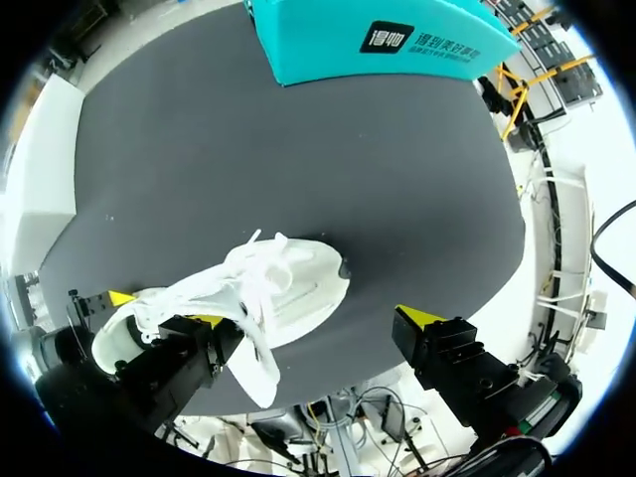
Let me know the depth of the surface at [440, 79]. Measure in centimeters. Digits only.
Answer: 24.5
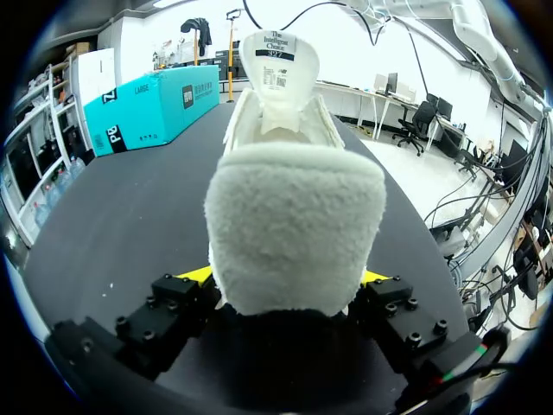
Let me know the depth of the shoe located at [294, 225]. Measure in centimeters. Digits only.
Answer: 4.9
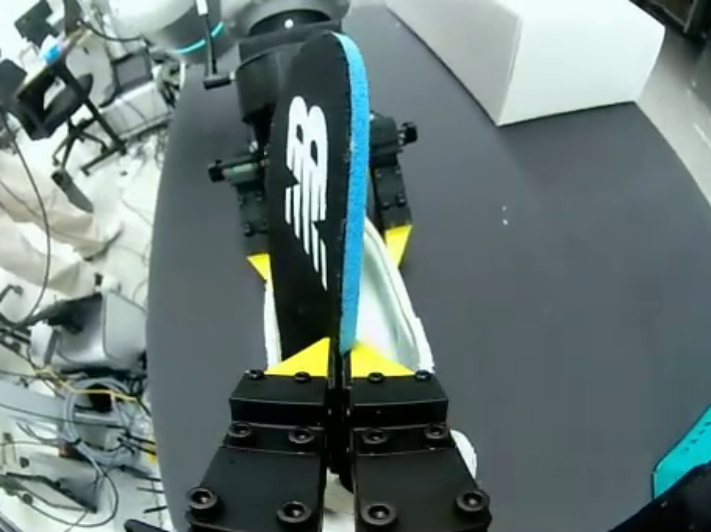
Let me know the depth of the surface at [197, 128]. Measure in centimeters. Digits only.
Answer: 37.6
